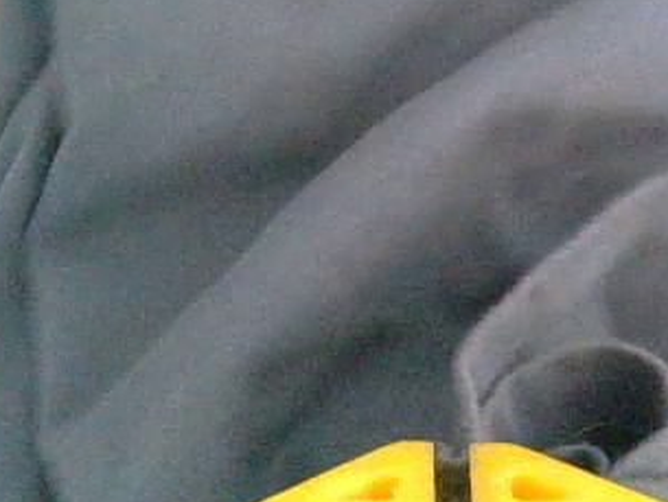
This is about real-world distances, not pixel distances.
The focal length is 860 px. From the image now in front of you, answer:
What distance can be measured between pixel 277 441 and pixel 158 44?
0.082 m

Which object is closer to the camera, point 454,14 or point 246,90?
point 246,90

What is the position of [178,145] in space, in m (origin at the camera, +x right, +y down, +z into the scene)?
(-0.031, -0.022, 0.178)

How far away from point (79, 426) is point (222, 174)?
0.183ft

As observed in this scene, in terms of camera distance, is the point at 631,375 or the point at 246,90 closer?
the point at 631,375

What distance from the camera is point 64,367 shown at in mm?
169

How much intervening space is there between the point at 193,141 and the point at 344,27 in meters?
0.047

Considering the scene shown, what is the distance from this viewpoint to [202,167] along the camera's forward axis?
0.182 m

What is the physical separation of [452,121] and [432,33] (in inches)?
1.24

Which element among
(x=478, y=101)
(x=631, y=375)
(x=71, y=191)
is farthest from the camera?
(x=478, y=101)

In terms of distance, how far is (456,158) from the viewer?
7.62 inches

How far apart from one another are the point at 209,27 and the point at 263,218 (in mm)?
42

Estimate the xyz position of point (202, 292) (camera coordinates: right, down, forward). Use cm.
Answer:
(-2.6, 0.8, 18.2)

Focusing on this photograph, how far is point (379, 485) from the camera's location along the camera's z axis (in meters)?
0.083

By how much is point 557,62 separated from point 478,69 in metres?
0.023

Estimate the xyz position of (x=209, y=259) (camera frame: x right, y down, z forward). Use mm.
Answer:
(-25, 1, 184)

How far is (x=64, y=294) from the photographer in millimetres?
170

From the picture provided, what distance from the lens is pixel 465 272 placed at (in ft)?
0.648

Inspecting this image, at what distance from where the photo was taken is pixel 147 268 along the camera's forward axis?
178 mm

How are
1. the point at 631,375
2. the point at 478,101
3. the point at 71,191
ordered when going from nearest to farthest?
the point at 631,375
the point at 71,191
the point at 478,101

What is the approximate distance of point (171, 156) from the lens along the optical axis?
0.177 m

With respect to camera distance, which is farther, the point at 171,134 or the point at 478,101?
the point at 478,101

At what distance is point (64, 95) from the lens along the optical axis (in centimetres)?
16.7
